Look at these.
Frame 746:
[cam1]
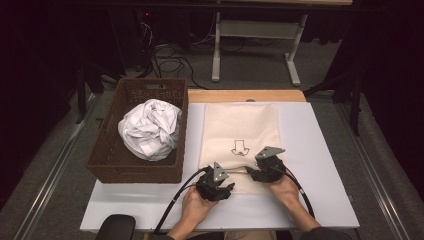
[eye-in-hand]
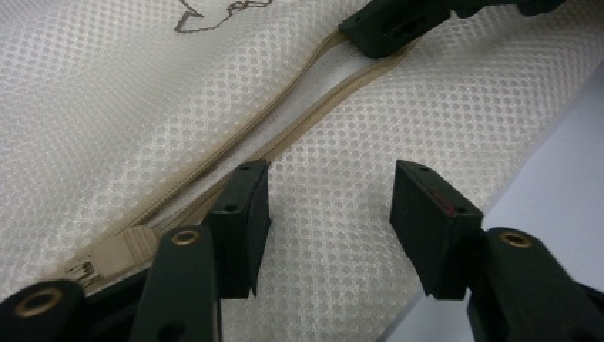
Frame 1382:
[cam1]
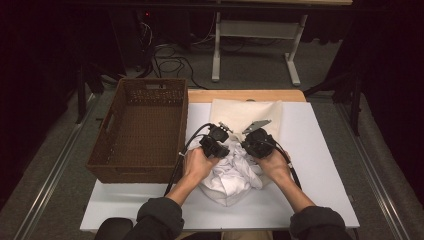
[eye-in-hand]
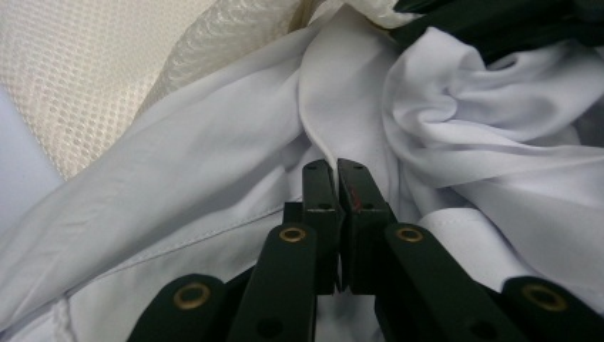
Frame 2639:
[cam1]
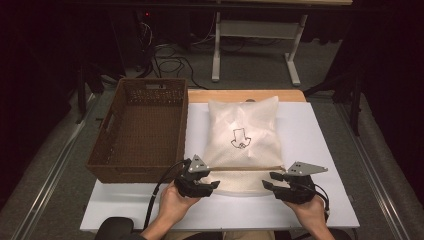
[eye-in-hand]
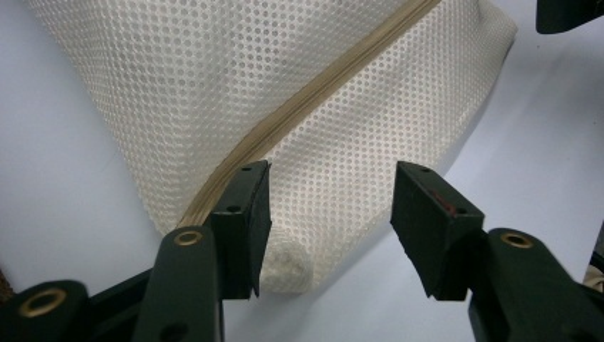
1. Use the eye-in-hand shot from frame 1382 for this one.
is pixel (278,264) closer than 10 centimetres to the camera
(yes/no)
yes
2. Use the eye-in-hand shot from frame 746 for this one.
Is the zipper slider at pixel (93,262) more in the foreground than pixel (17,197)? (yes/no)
yes
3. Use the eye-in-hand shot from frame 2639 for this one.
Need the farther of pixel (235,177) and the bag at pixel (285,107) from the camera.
the bag at pixel (285,107)
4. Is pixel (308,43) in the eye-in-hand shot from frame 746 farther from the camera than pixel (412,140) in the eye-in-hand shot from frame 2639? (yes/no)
no
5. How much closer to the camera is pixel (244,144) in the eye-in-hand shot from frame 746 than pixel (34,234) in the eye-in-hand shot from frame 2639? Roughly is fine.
3 centimetres
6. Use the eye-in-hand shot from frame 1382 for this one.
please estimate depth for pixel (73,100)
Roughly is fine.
16 centimetres
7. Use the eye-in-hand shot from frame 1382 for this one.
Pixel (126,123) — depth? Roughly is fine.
16 centimetres
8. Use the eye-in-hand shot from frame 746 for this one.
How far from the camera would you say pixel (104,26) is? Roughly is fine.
16 centimetres
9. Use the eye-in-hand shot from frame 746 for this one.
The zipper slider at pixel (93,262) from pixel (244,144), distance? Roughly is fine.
6 centimetres
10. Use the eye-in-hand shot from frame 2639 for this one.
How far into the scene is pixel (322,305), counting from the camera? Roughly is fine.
15 centimetres
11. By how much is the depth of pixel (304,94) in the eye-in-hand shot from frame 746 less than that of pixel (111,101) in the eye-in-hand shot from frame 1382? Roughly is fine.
2 centimetres
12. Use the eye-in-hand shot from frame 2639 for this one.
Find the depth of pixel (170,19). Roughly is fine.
13 centimetres
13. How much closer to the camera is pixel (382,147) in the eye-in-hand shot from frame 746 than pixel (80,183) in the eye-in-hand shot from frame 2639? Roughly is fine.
5 centimetres
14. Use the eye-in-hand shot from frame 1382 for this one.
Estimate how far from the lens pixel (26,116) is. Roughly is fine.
16 centimetres
